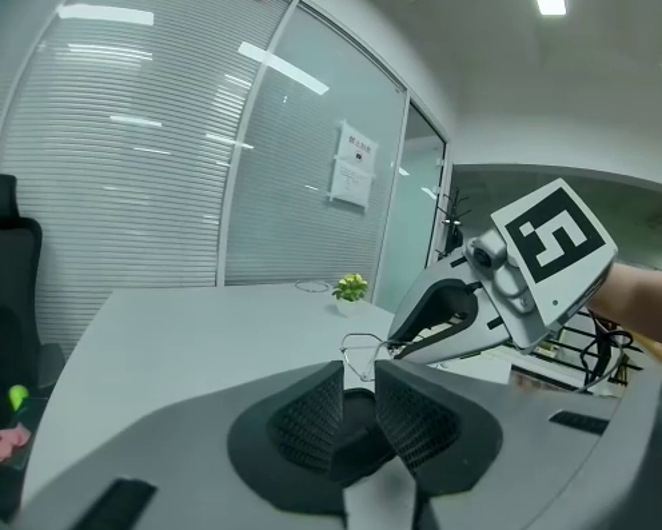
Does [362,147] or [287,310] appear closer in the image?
[287,310]

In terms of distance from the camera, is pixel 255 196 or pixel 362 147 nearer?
pixel 255 196

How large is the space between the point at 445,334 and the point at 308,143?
1.075m

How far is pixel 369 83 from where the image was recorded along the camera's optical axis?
105.4cm

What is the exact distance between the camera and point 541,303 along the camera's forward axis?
81 mm

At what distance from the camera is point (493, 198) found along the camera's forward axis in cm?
209.4

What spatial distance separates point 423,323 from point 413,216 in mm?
1763

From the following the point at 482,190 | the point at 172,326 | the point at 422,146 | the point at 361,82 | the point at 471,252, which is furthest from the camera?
the point at 482,190

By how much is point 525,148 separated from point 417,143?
1264 millimetres

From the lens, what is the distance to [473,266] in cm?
15.1

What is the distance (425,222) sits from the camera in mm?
1902

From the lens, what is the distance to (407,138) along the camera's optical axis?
57.20 inches

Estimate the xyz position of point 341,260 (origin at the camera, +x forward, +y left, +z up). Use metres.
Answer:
(1.261, -0.062, 0.025)

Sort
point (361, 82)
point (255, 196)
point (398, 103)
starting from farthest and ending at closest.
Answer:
1. point (398, 103)
2. point (361, 82)
3. point (255, 196)

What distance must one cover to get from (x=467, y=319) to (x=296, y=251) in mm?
970

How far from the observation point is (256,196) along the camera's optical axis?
2.873ft

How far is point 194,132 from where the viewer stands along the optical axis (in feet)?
2.110

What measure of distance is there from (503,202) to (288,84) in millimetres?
2709

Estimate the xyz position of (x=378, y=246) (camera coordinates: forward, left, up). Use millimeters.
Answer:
(1454, -348, 139)

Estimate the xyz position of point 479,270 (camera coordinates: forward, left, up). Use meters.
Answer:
(0.144, -0.125, -0.005)

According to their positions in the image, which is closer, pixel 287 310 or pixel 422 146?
pixel 287 310

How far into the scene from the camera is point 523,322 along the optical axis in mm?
103

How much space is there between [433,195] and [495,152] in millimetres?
915
